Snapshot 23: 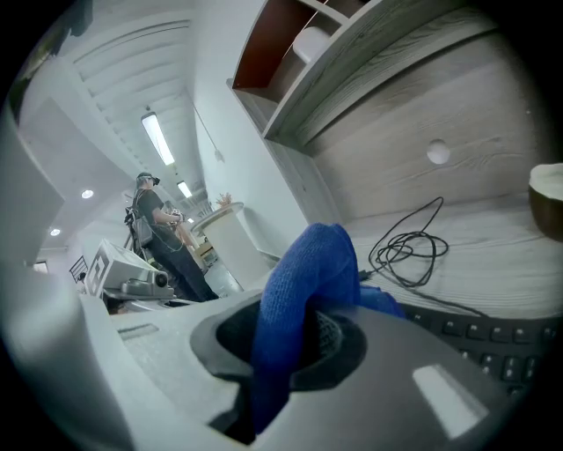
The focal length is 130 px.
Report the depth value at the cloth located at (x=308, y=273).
8.0 centimeters
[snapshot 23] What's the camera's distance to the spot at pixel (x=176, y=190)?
333.8 centimeters
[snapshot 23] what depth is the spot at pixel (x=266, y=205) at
102.0 centimeters
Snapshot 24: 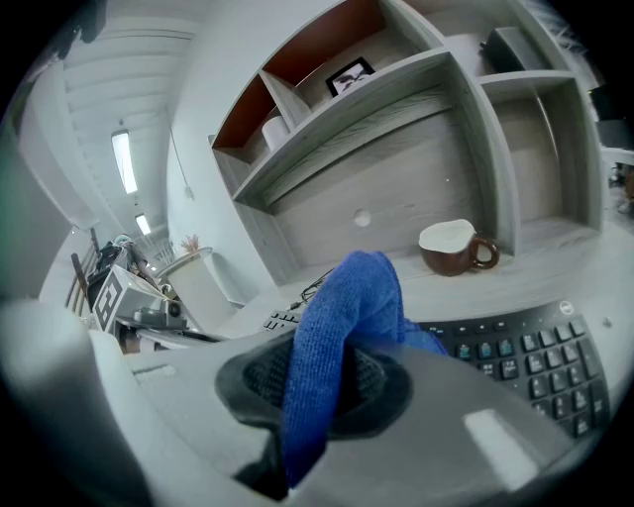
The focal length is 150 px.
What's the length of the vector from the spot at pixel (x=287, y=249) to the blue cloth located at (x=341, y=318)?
52.4 centimeters
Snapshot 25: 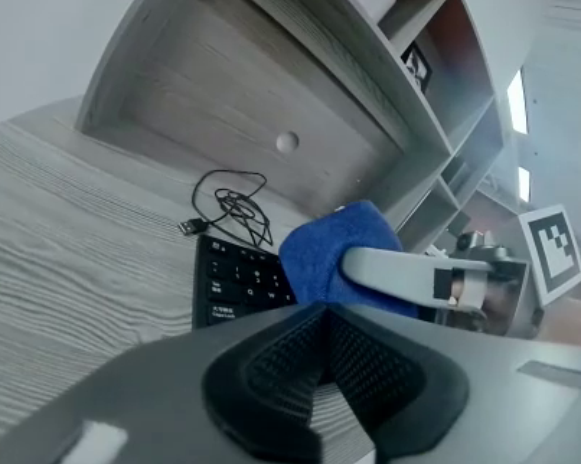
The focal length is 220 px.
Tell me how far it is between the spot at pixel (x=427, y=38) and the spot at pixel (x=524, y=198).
475.6 centimeters
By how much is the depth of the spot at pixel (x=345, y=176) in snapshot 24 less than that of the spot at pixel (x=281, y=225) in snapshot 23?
62.8 centimeters
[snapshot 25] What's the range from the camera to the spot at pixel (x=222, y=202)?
29.9 centimeters
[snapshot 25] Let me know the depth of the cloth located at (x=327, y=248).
15.8 centimeters
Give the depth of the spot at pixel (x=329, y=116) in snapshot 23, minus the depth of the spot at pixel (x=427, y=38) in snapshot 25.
-6.3 centimeters
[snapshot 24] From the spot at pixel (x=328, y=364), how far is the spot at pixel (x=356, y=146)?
40.2 centimeters
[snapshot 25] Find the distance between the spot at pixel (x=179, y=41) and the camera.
25.8 centimeters
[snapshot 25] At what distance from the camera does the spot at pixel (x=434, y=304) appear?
11.8 centimeters
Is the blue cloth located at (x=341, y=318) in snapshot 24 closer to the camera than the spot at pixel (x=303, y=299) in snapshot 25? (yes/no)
yes
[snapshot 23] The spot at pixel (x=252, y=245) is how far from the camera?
109.7 centimeters
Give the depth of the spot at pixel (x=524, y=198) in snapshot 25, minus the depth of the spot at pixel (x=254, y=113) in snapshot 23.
241.0 centimeters
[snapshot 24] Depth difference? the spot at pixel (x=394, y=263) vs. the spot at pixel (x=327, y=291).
23.3 centimeters
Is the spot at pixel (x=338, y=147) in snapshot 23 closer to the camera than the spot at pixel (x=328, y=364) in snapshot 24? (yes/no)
no
